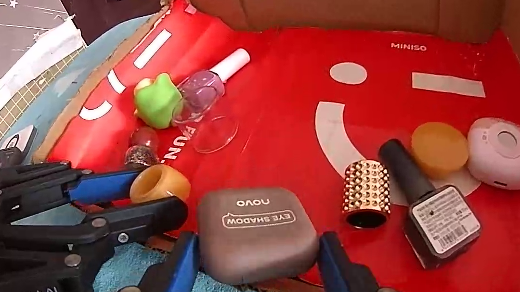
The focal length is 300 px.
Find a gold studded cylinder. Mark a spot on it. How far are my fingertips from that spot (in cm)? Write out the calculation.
Where the fingertips would meet: pixel (260, 245), depth ~ 12.9 cm
Gold studded cylinder: pixel (367, 184), depth ~ 14.1 cm
Ahead = object depth - fingertip depth = 14.1 - 12.9 = 1.2 cm
Right of the fingertips ~ 5.4 cm
Down from the fingertips ~ -2.6 cm
Distance = sqrt(ahead**2 + right**2 + down**2) = sqrt(1.2**2 + 5.4**2 + (-2.6)**2) = 6.1 cm
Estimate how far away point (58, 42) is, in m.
0.69
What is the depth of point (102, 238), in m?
0.11
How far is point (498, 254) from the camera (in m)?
0.11
